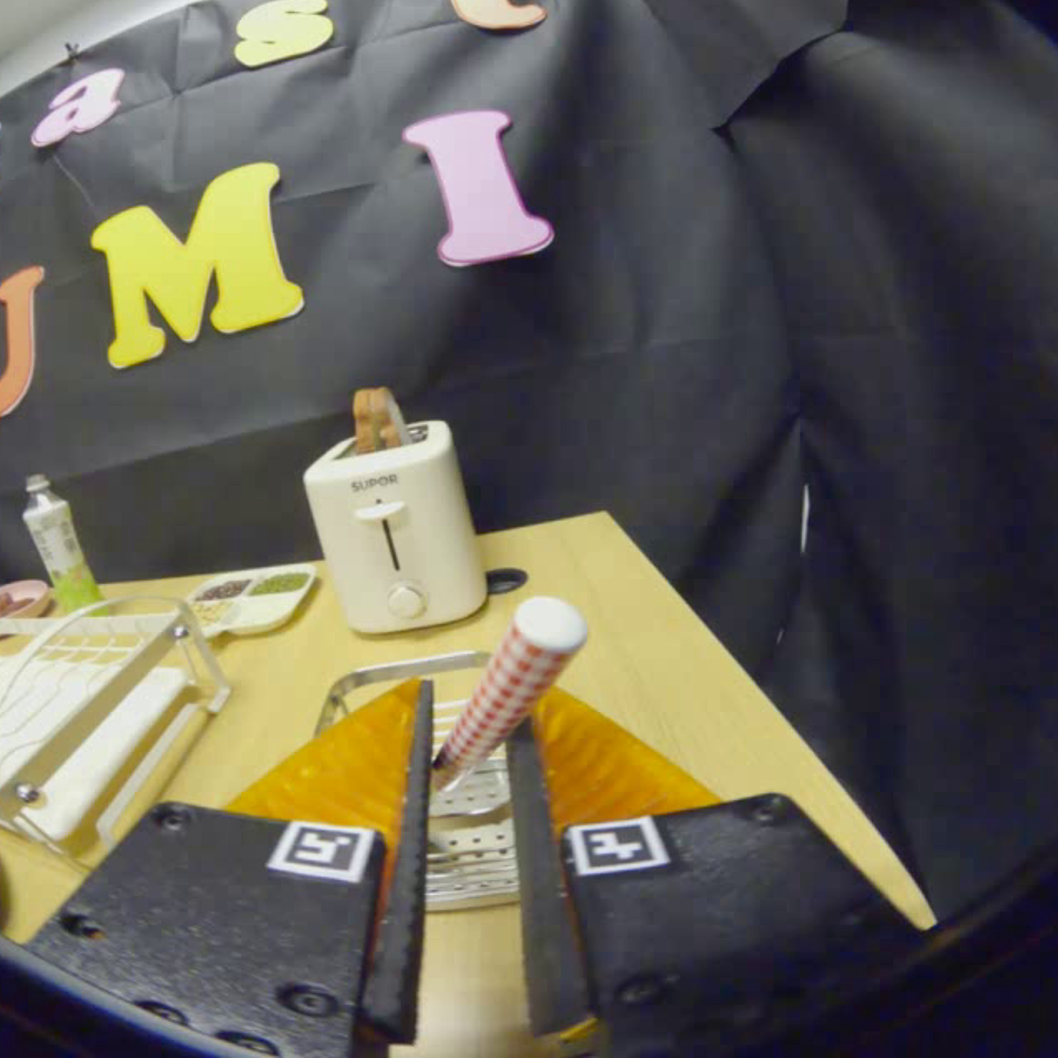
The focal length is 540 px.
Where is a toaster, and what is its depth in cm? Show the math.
Location: (395, 534)
Endpoints: (321, 548), (470, 512)
Apparent size = sqrt((470 - 321)**2 + (548 - 512)**2) = 153 px
True size ~ 12.2 cm
Distance from the camera = focal length * true size / apparent size = 540 * 12.2 / 153 = 43.1 cm
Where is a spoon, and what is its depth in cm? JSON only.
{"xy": [509, 684], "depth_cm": 8.8}
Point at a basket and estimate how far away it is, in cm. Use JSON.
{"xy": [461, 824], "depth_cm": 18.5}
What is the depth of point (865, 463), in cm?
56.6
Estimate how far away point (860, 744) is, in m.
0.545
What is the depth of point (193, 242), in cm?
66.5
